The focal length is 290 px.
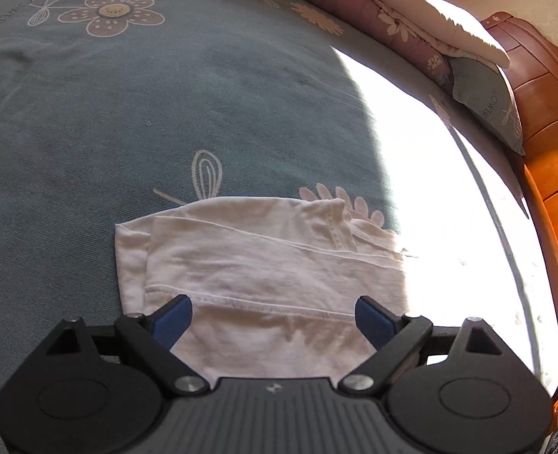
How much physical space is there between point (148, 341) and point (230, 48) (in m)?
0.390

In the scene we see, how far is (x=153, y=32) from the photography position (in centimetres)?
29.6

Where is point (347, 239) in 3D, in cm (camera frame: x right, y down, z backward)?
(6.7, 1.2, -27.4)

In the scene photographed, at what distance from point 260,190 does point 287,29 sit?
387 mm

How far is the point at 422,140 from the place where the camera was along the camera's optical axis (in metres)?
0.460

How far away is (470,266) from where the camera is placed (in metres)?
0.366

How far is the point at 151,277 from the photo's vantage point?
0.579 feet

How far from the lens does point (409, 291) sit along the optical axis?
0.275m

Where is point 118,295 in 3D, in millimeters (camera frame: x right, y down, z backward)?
(-107, 46, -165)

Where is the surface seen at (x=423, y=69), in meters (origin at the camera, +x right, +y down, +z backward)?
(0.456, -0.494, -0.711)

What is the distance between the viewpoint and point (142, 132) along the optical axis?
228mm

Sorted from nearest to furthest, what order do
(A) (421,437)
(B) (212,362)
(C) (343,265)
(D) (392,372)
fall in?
1. (A) (421,437)
2. (D) (392,372)
3. (B) (212,362)
4. (C) (343,265)

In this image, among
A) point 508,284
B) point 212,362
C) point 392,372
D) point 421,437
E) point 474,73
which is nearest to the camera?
point 421,437

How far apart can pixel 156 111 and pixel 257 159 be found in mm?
112

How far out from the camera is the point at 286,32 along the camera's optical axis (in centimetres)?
43.4

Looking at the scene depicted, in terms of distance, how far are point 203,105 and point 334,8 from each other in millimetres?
612

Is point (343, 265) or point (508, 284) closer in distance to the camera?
point (343, 265)

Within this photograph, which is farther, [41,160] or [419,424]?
[41,160]

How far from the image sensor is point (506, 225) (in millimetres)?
520

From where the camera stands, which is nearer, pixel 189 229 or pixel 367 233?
pixel 189 229

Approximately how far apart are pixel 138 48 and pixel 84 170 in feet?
0.641

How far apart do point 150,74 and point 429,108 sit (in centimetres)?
60.0

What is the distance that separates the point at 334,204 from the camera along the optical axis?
0.275 metres
